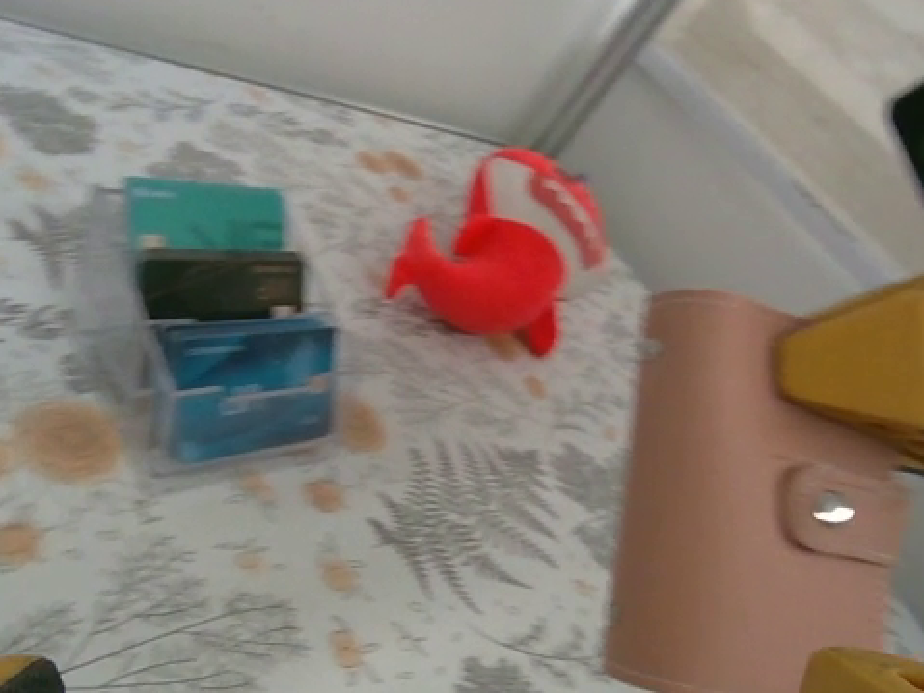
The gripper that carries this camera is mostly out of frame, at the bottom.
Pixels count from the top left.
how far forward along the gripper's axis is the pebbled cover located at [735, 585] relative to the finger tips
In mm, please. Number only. 83
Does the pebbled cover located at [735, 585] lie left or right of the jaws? right
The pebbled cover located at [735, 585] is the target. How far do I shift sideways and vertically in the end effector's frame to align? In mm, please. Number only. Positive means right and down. [78, 49]
